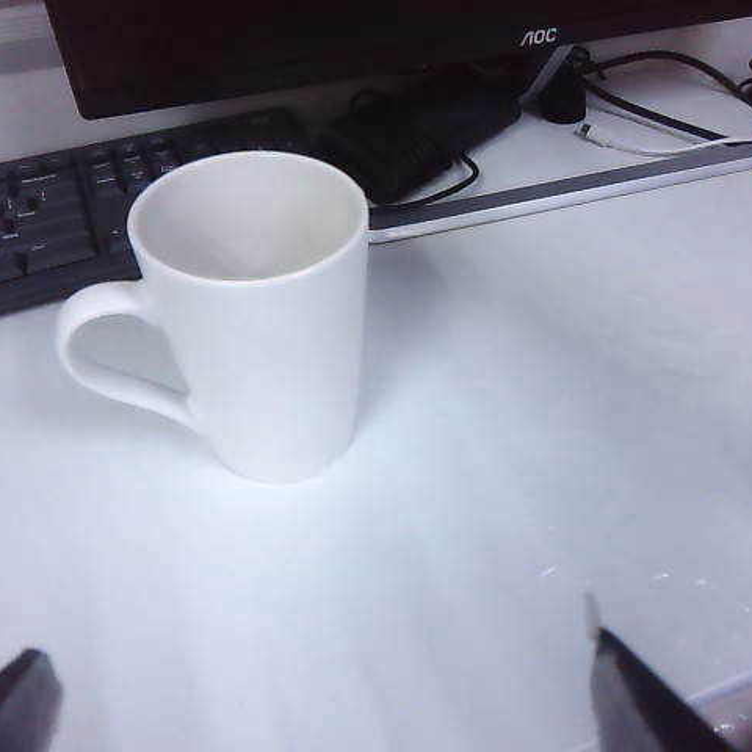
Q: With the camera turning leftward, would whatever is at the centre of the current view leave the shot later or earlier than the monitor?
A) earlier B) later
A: A) earlier
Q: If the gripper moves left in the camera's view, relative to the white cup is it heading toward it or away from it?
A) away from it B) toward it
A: B) toward it
